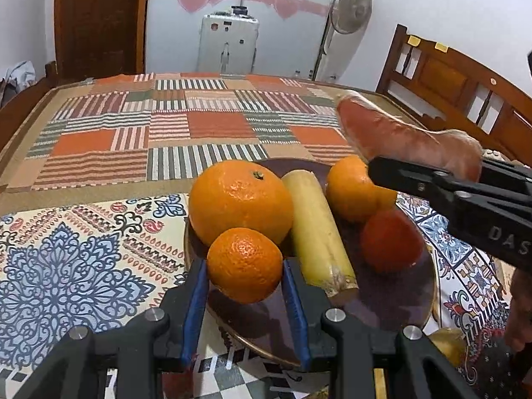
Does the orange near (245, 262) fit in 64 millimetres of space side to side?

yep

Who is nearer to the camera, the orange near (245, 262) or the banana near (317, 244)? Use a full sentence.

The orange near (245, 262) and the banana near (317, 244) differ in depth, and the closer of them is the orange.

